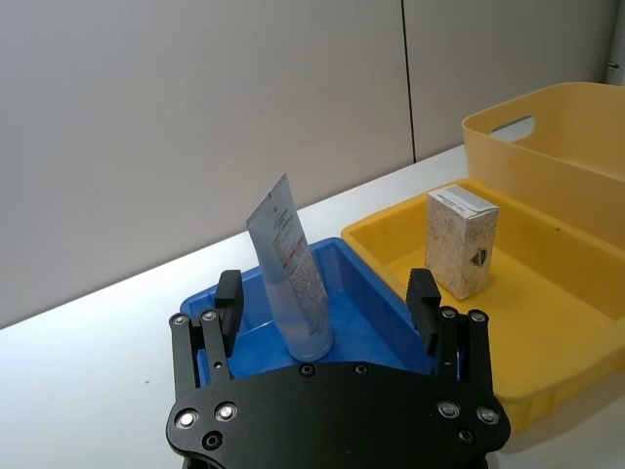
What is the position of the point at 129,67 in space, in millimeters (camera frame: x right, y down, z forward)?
(-213, -196, 446)

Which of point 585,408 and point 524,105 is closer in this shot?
point 585,408

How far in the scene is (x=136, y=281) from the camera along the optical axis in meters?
0.551

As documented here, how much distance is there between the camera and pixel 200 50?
0.469 meters

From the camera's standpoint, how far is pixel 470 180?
1.544 ft

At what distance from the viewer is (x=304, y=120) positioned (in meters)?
0.574

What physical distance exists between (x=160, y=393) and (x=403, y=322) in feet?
0.833

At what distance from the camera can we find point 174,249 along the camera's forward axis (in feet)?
1.900

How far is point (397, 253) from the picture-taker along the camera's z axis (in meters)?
0.461

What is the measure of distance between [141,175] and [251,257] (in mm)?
184

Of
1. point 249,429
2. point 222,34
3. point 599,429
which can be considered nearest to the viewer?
point 249,429

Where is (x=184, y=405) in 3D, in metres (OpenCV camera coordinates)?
(-0.038, 0.051, 0.115)

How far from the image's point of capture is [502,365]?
0.327 meters

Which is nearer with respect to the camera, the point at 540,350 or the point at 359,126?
the point at 540,350

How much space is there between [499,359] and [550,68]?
0.646 metres

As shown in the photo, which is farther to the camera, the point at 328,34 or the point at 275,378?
the point at 328,34

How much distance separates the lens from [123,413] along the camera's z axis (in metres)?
0.372

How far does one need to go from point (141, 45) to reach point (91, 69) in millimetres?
62

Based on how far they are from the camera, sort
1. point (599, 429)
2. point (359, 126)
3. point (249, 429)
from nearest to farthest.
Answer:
point (249, 429) < point (599, 429) < point (359, 126)

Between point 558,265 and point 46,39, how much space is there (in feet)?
1.885

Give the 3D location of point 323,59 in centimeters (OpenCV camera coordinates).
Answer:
(1.7, -24.9, 54.1)

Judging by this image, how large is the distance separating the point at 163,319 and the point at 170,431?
398 millimetres

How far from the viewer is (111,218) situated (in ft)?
1.702
